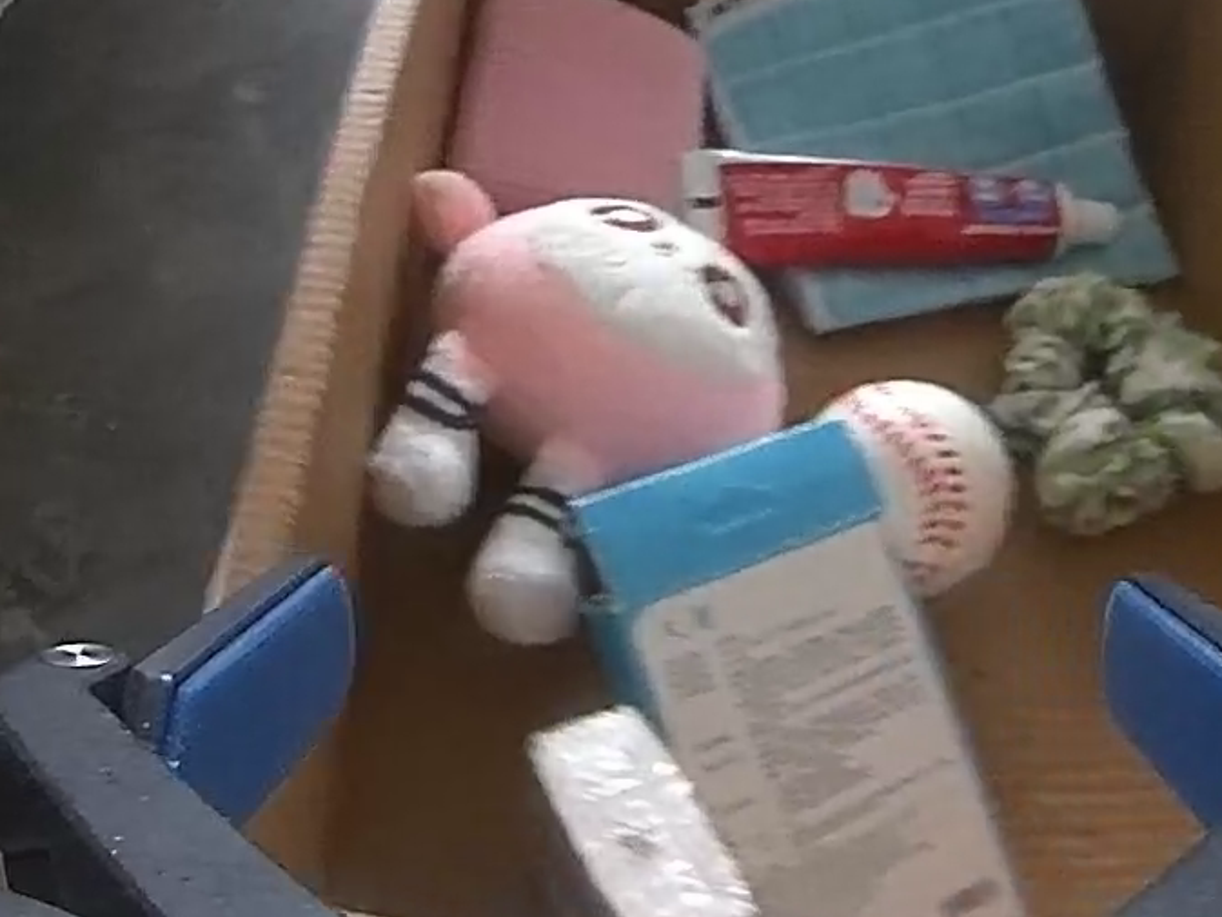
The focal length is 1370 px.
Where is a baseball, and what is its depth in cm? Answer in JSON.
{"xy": [936, 476], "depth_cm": 32.3}
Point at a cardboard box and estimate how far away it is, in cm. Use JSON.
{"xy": [345, 340], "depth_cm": 26.4}
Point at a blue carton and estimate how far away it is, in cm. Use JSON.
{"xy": [798, 669], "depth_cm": 28.1}
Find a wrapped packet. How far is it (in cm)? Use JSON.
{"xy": [645, 821], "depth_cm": 23.6}
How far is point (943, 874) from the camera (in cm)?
28.0
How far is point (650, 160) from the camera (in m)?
0.42
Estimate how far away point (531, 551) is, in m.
0.29
